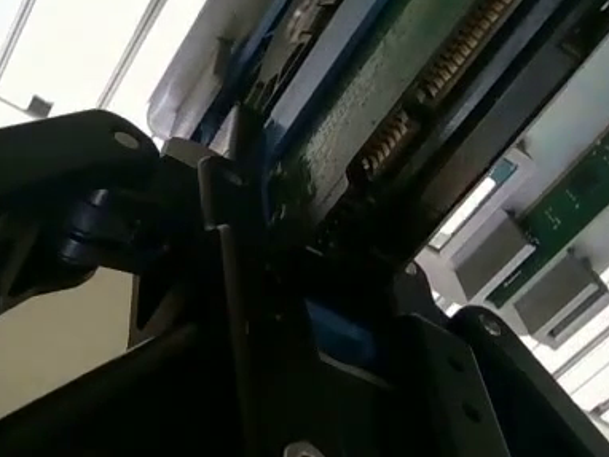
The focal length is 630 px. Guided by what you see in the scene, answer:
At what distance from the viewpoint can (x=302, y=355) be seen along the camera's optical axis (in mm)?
84

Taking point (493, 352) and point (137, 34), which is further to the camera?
point (137, 34)

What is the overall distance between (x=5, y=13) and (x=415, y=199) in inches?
7.31

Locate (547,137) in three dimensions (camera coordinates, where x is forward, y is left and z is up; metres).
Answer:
(0.251, -0.095, 0.036)

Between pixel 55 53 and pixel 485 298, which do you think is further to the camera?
pixel 485 298

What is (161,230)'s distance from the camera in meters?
0.110

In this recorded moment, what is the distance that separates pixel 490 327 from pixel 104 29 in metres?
0.179

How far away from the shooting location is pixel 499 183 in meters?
0.260

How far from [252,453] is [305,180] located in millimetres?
66

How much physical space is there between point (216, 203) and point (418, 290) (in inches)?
1.67

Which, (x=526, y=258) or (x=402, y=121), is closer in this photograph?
(x=402, y=121)

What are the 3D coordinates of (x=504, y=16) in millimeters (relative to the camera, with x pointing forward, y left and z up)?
(99, -31, 33)

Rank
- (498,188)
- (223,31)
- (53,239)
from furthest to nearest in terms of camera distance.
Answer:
(498,188) > (223,31) > (53,239)

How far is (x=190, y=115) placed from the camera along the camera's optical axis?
0.221 metres

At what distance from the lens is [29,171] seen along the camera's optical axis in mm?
89

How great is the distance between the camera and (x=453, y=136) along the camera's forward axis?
108mm

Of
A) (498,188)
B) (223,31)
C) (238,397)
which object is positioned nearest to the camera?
(238,397)

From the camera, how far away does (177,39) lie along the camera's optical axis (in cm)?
23.1

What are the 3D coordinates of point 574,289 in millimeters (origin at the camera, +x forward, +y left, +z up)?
(282, -116, -26)

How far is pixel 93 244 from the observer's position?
0.105m

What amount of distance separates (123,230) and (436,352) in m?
0.055

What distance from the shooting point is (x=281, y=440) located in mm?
71

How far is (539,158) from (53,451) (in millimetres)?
231
